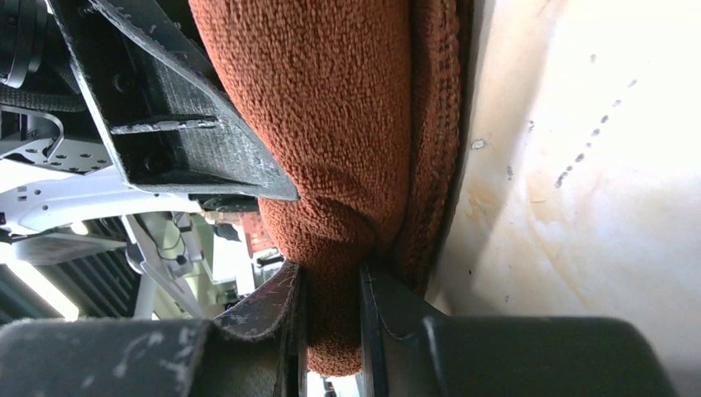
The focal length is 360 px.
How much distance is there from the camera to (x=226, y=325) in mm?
69

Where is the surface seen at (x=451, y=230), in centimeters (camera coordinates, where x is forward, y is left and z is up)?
(10.8, -3.0, -0.9)

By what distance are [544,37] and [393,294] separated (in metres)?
0.06

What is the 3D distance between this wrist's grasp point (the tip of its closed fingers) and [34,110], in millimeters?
197

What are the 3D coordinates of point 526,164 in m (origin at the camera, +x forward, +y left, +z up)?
(0.070, -0.034, 0.007)

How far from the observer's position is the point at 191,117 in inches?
4.59

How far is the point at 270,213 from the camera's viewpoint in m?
0.12

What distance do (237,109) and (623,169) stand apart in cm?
8.7

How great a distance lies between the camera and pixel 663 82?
4.3cm

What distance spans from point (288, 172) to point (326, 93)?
0.03 m

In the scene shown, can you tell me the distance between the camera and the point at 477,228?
92 millimetres

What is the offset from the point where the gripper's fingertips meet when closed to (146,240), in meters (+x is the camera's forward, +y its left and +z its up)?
(0.654, 0.458, -0.068)

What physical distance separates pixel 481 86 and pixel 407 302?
0.05 meters

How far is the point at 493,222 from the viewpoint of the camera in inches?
3.34

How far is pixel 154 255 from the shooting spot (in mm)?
829

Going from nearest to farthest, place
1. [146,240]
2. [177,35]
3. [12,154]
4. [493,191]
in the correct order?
1. [493,191]
2. [177,35]
3. [12,154]
4. [146,240]

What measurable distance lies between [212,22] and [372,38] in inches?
1.46

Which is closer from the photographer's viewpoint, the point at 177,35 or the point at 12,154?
the point at 177,35

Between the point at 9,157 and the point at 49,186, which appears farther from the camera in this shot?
the point at 49,186

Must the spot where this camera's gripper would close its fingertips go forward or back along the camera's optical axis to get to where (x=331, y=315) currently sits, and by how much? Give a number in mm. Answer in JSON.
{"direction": "back", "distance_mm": 25}

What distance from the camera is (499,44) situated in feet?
0.23

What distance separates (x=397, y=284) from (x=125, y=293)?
4.96m

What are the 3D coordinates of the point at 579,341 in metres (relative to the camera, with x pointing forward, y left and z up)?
(0.032, -0.021, -0.013)

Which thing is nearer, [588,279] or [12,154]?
[588,279]

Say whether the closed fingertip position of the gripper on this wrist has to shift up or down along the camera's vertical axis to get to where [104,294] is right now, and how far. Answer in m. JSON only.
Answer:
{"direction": "down", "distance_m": 0.989}

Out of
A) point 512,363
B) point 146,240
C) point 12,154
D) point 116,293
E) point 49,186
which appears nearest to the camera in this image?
point 512,363

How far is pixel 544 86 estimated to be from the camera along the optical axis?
0.06 m
